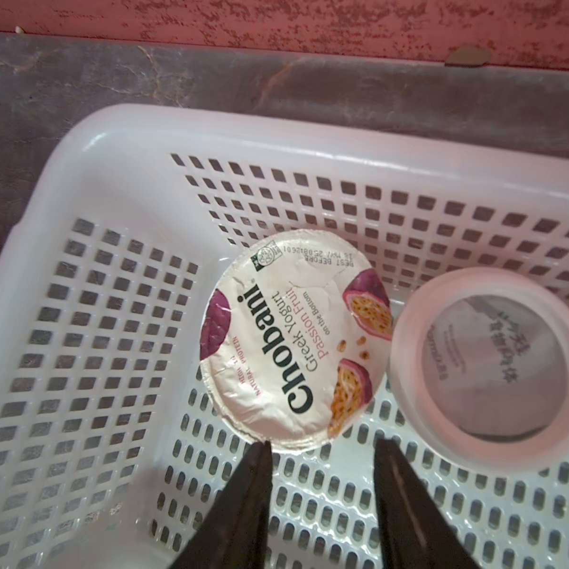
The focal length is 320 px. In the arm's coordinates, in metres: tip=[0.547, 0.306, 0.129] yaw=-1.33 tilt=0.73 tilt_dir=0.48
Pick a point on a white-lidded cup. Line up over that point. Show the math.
White-lidded cup: pixel (492, 356)
Going straight down, the gripper lands at: (341, 431)
Offset right in the image ~ 0.061 m
Offset up in the image ~ 0.029 m
Image right, in the arm's axes = (cos(yaw), sin(yaw)) = (cos(-1.33), sin(-1.33)) = (0.238, -0.971)
Image up, in the arm's axes = (-sin(yaw), cos(yaw)) = (0.971, 0.238)
Move = offset right * image right + offset up * image up = 0.061 * (0.238, -0.971) + 0.029 * (0.971, 0.238) = (0.043, -0.052) m
New position = tip + move = (0.547, 0.306) + (0.043, -0.052) = (0.590, 0.254) m
Length of the move = sqrt(0.043**2 + (-0.052)**2) = 0.067 m
Lined up to begin with (within 0.02 m)? 0.067 >= 0.02, so no
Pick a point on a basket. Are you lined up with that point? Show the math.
Basket: pixel (78, 437)
Going straight down, the gripper lands at: (341, 431)
Offset right in the image ~ -0.143 m
Offset up in the image ~ -0.010 m
Image right, in the arm's axes = (cos(yaw), sin(yaw)) = (cos(-1.33), sin(-1.33)) = (0.238, -0.971)
Image up, in the arm's axes = (-sin(yaw), cos(yaw)) = (0.971, 0.238)
Move = offset right * image right + offset up * image up = -0.143 * (0.238, -0.971) + (-0.010) * (0.971, 0.238) = (-0.044, 0.136) m
New position = tip + move = (0.547, 0.306) + (-0.044, 0.136) = (0.503, 0.442) m
Length of the move = sqrt((-0.044)**2 + 0.136**2) = 0.143 m
Lined up (within 0.02 m)? 0.143 >= 0.02, so no
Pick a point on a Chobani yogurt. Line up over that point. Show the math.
Chobani yogurt: pixel (297, 330)
Going straight down, the gripper lands at: (341, 431)
Offset right in the image ~ -0.022 m
Offset up in the image ~ 0.041 m
Image right, in the arm's axes = (cos(yaw), sin(yaw)) = (cos(-1.33), sin(-1.33)) = (0.238, -0.971)
Image up, in the arm's axes = (-sin(yaw), cos(yaw)) = (0.971, 0.238)
Move = offset right * image right + offset up * image up = -0.022 * (0.238, -0.971) + 0.041 * (0.971, 0.238) = (0.035, 0.031) m
New position = tip + move = (0.547, 0.306) + (0.035, 0.031) = (0.582, 0.337) m
Length of the move = sqrt(0.035**2 + 0.031**2) = 0.047 m
Lined up to begin with (within 0.02 m)? 0.047 >= 0.02, so no
